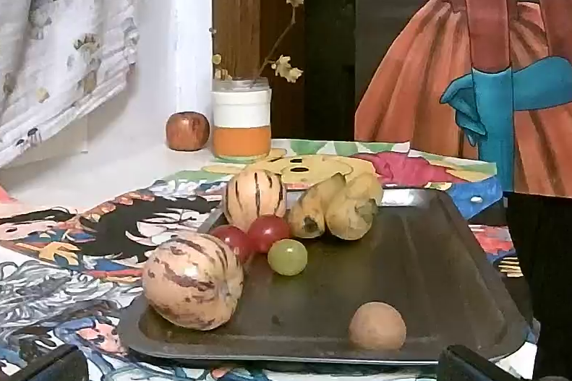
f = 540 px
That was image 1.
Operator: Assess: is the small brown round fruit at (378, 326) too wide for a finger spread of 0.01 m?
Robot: yep
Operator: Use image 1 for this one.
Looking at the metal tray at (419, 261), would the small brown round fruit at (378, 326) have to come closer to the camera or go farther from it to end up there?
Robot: farther
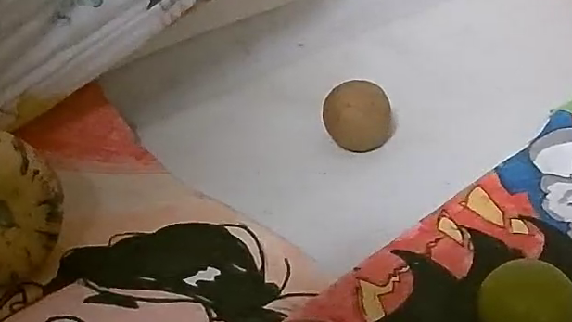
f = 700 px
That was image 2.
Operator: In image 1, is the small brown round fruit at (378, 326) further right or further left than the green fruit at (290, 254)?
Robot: right
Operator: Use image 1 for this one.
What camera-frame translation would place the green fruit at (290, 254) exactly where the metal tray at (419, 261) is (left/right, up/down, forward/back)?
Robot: 0.089 m to the right, 0.006 m down, 0.011 m forward
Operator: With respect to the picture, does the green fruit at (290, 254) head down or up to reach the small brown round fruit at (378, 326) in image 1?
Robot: down
